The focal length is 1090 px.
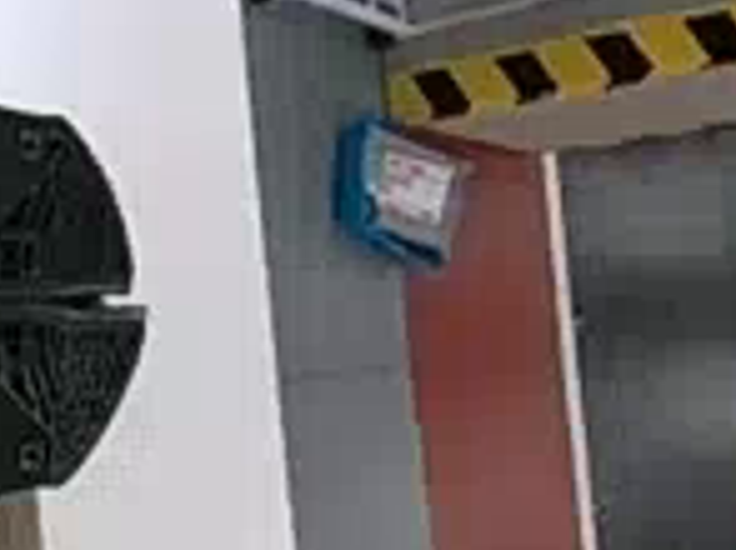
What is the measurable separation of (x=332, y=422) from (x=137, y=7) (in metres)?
1.591

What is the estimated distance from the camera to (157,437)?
412mm

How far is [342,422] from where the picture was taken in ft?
6.550

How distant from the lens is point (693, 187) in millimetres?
4402

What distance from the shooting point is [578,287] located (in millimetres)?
3135

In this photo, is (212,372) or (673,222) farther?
(673,222)

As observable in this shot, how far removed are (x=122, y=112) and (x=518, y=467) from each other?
7.637 ft

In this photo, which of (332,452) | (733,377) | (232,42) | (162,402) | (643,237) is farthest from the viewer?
(733,377)

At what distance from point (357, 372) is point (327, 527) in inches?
11.72

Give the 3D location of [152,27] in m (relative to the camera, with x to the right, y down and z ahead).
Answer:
(-0.081, -0.096, 0.434)

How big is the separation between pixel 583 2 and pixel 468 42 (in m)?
0.244

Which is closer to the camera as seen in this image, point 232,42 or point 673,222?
point 232,42

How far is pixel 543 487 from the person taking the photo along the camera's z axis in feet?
8.990

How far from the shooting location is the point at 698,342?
4.205 metres

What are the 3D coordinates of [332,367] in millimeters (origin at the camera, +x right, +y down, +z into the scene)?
(-58, 169, 1987)

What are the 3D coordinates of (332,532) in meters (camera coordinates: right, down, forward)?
(-0.057, 0.457, 1.930)

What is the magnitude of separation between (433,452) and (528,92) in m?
0.772

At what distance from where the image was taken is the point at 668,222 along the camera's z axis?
4.001 metres

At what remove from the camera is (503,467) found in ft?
8.398

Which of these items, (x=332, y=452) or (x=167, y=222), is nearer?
(x=167, y=222)

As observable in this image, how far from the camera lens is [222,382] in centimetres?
44.7

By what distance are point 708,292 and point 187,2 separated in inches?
168.25

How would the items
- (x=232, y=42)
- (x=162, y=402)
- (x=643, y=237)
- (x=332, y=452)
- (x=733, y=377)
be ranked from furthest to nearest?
(x=733, y=377), (x=643, y=237), (x=332, y=452), (x=232, y=42), (x=162, y=402)
